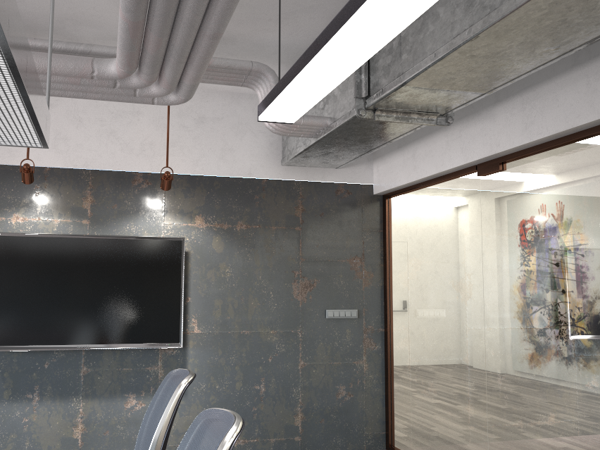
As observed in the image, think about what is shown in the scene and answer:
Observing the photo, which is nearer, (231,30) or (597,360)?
(597,360)

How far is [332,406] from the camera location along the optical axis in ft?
19.3

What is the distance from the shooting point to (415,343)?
556cm

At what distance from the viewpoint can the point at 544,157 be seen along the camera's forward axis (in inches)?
158

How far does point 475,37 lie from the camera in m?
2.89

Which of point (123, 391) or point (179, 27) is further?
point (123, 391)

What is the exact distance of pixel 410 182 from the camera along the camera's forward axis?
550 centimetres

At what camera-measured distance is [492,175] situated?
14.9ft

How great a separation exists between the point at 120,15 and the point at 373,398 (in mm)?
4320

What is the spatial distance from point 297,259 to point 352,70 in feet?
11.1

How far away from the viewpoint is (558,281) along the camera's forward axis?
387 cm

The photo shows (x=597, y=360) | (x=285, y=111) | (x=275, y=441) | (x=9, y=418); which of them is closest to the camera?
(x=285, y=111)

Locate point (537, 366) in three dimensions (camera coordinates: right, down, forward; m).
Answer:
(1.51, 0.90, 4.03)

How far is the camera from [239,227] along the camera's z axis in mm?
5758

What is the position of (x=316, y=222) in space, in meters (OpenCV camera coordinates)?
(0.16, -0.02, 5.99)

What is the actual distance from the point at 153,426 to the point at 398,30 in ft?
5.93

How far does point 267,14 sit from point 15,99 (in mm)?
2055

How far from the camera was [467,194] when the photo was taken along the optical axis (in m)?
4.84

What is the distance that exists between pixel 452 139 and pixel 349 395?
8.57ft

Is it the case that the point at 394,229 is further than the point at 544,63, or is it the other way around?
the point at 394,229

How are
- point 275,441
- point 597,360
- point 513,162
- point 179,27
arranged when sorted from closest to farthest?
point 179,27
point 597,360
point 513,162
point 275,441

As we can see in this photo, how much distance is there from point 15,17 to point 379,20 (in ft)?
4.07

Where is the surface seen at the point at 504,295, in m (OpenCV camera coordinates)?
(1.41, 0.49, 4.37)
